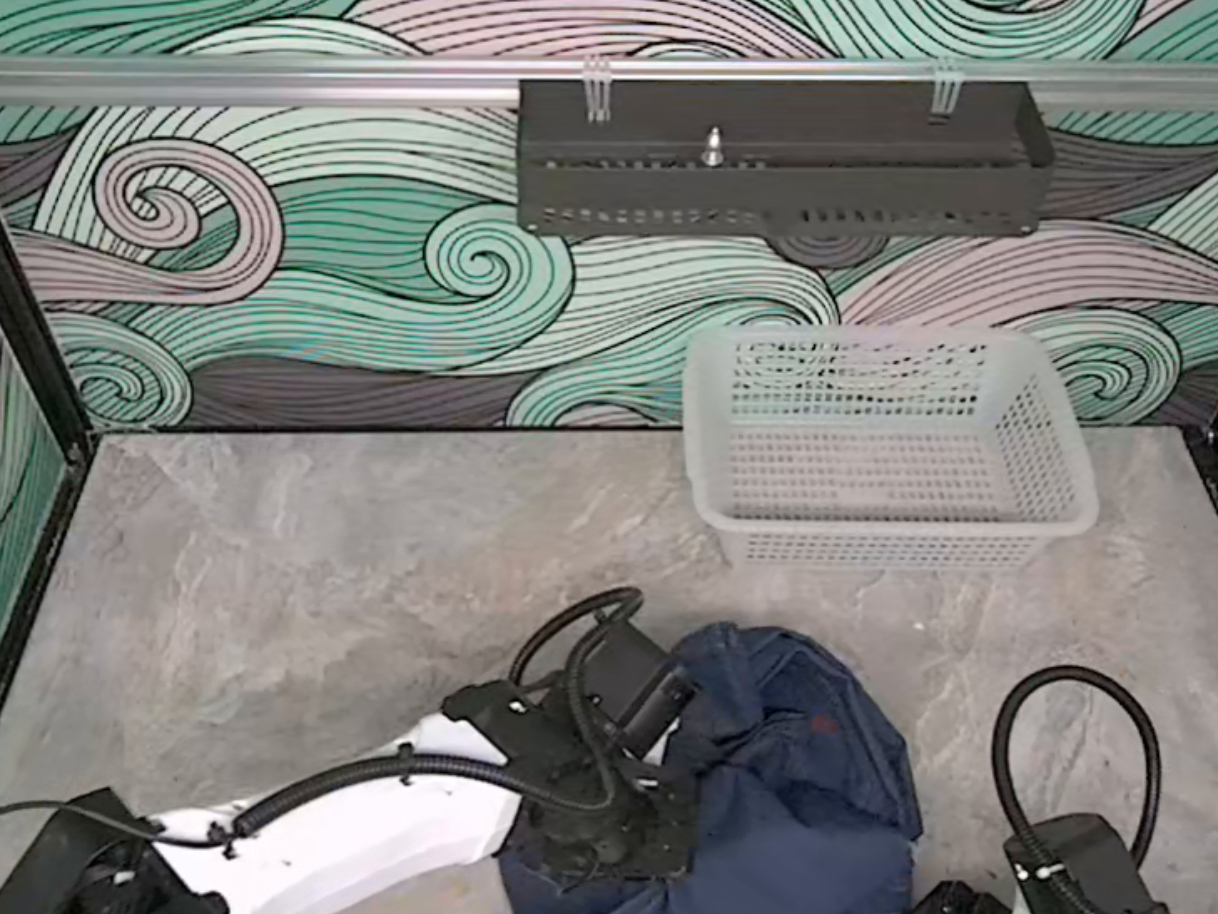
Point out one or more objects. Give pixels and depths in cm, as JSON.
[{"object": "white perforated plastic basket", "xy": [811, 445], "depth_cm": 123.9}]
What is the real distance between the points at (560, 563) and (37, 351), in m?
0.548
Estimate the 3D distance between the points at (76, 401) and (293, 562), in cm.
31.7
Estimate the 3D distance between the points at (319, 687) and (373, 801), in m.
0.530
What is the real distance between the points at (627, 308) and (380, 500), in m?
0.307
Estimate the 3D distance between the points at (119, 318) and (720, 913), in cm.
80.5
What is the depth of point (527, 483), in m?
1.218
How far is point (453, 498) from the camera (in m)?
1.206
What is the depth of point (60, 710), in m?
1.035
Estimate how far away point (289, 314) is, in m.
1.185
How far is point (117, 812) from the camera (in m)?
0.480
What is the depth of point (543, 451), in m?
1.237
